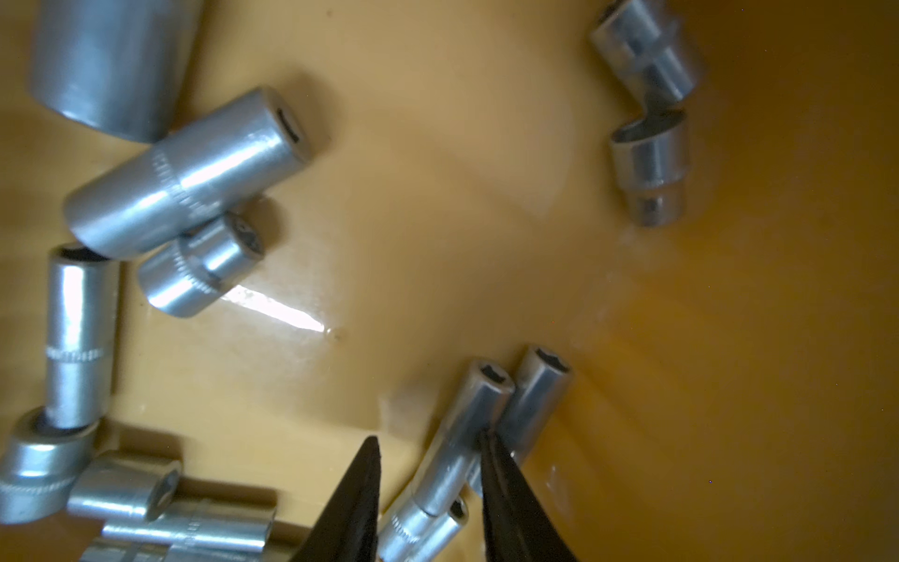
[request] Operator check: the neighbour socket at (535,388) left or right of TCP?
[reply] right
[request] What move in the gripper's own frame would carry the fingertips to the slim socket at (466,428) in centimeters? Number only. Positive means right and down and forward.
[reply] (0.8, -0.9, 0.2)
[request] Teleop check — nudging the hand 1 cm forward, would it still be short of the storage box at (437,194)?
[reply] Yep.
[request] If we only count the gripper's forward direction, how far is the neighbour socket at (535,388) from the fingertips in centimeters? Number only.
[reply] 0.6
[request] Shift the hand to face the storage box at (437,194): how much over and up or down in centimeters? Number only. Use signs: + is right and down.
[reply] (-0.1, -6.9)
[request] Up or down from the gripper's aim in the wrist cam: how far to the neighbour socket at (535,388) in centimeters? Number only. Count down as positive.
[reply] -2.0
